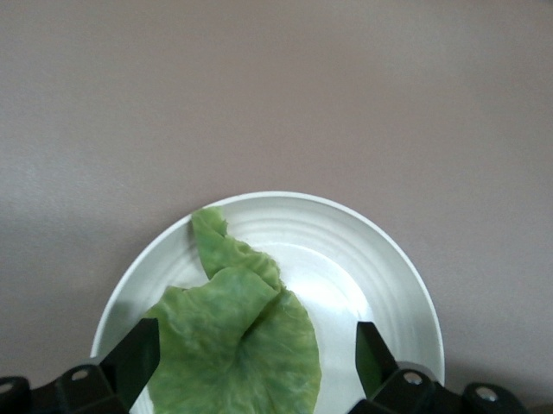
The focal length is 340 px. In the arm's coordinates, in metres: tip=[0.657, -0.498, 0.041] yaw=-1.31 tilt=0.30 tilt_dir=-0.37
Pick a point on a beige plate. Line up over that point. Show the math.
Beige plate: pixel (380, 267)
Going straight down, the gripper lands at: (252, 326)
Error right in the image ~ 0.080 m
Error up in the image ~ 0.032 m
Image right, in the arm's axes = (cos(yaw), sin(yaw)) = (cos(-1.31), sin(-1.31)) = (0.258, -0.966)
Image up, in the arm's axes = (-sin(yaw), cos(yaw)) = (0.966, 0.258)
Move = error right * image right + error up * image up = 0.080 * (0.258, -0.966) + 0.032 * (0.966, 0.258) = (0.052, -0.069) m
New position = tip + move = (0.657, -0.498) + (0.052, -0.069) = (0.709, -0.567) m
Length of the move = sqrt(0.052**2 + (-0.069)**2) = 0.086 m
Already lined up (within 0.02 m)? 0.086 >= 0.02, so no
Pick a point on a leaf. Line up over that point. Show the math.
Leaf: pixel (238, 345)
Going straight down, the gripper lands at: (252, 326)
Error right in the image ~ -0.009 m
Error up in the image ~ -0.010 m
Image right, in the arm's axes = (cos(yaw), sin(yaw)) = (cos(-1.31), sin(-1.31)) = (0.258, -0.966)
Image up, in the arm's axes = (-sin(yaw), cos(yaw)) = (0.966, 0.258)
Move = error right * image right + error up * image up = -0.009 * (0.258, -0.966) + (-0.010) * (0.966, 0.258) = (-0.012, 0.006) m
New position = tip + move = (0.657, -0.498) + (-0.012, 0.006) = (0.645, -0.492) m
Length of the move = sqrt((-0.012)**2 + 0.006**2) = 0.013 m
Already lined up (within 0.02 m)? 0.013 < 0.02, so yes
